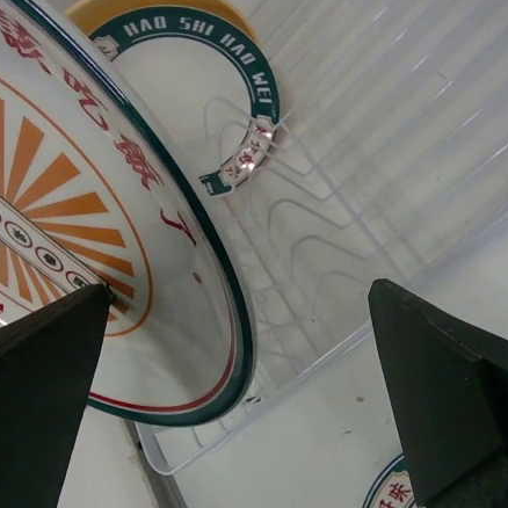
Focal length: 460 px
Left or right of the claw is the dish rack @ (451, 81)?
Right, no doubt.
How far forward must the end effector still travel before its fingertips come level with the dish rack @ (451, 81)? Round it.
Roughly 22 cm ahead of the tips.
